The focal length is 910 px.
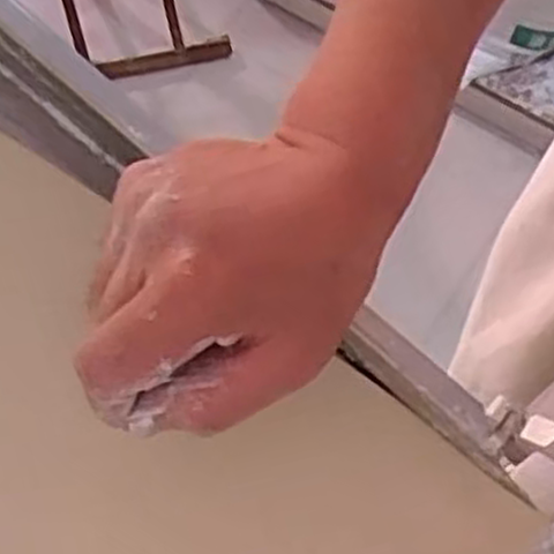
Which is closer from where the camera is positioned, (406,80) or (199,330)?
(199,330)

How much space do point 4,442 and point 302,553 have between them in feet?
0.461

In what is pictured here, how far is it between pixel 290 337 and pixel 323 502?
110mm

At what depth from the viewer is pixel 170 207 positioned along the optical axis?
31.8cm

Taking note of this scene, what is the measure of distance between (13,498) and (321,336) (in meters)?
0.162

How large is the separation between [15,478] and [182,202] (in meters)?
0.162

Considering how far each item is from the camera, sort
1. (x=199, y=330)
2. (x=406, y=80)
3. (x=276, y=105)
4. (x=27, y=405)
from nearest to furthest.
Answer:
(x=199, y=330) → (x=406, y=80) → (x=27, y=405) → (x=276, y=105)

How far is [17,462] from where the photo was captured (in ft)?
1.327

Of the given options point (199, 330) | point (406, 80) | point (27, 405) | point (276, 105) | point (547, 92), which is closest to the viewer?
point (199, 330)

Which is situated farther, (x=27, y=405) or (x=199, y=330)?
(x=27, y=405)

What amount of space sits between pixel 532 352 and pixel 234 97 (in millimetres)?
1218

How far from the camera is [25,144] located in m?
0.422

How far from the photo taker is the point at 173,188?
328 mm

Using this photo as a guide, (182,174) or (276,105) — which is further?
(276,105)

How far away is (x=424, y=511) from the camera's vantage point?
40.5 centimetres

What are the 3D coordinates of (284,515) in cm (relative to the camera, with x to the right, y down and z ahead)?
(0.3, 10.6, 40.2)

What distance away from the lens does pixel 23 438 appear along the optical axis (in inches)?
16.07

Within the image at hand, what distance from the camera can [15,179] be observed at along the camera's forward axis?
1.370 ft

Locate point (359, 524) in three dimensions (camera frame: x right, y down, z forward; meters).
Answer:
(0.037, 0.112, 0.403)

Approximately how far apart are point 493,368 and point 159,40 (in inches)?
47.75

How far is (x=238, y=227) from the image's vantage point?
31.6 cm

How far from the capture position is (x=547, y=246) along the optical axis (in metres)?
0.632

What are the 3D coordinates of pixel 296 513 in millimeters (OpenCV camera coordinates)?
(9, 106, 402)
